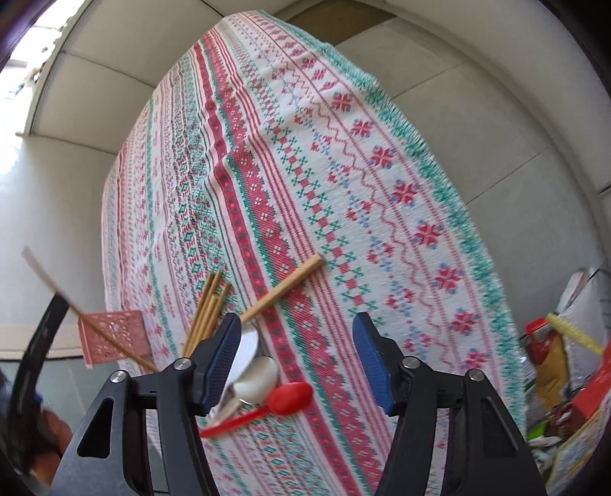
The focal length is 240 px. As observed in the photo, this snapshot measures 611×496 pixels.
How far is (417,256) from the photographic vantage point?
0.13m

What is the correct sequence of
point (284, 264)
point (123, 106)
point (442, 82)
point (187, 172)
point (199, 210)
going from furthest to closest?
point (123, 106)
point (442, 82)
point (187, 172)
point (199, 210)
point (284, 264)

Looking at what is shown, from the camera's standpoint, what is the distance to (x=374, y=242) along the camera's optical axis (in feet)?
0.46

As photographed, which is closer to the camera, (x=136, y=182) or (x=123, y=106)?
(x=136, y=182)

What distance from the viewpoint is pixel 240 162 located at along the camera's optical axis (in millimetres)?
195

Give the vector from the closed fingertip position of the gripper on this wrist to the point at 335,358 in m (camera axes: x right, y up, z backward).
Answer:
(0.024, -0.033, -0.021)

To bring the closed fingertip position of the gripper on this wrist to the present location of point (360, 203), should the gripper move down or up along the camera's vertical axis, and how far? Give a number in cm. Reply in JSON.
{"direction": "up", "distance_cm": 7.2}

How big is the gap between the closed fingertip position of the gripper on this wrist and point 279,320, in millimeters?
47

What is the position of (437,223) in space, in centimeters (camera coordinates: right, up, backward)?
(8.3, 2.1, -12.1)

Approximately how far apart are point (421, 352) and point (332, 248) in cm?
8.9

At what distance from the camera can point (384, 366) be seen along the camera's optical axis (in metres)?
0.07

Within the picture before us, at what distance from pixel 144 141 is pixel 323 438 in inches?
20.70

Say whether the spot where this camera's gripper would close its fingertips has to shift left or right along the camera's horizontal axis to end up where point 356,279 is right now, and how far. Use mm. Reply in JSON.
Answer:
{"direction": "right", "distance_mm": 36}

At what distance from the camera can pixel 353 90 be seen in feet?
0.46

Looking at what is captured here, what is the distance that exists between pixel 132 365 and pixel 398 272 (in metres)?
0.46

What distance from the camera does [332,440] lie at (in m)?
0.15

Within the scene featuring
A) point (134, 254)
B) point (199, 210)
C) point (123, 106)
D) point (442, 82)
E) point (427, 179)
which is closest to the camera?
point (427, 179)

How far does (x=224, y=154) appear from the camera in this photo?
0.22 metres

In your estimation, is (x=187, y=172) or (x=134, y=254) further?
(x=134, y=254)

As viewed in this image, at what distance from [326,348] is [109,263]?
1.652ft

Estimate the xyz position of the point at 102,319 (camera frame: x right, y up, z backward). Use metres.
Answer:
(-0.265, -0.083, -0.226)

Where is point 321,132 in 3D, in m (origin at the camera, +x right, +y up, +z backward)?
(0.018, 0.096, -0.160)

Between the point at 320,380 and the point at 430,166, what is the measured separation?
0.546 ft

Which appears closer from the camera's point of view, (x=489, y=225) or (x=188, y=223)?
(x=188, y=223)

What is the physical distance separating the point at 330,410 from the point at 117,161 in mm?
665

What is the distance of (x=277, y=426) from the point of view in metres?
0.17

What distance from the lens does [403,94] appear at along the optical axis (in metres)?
0.42
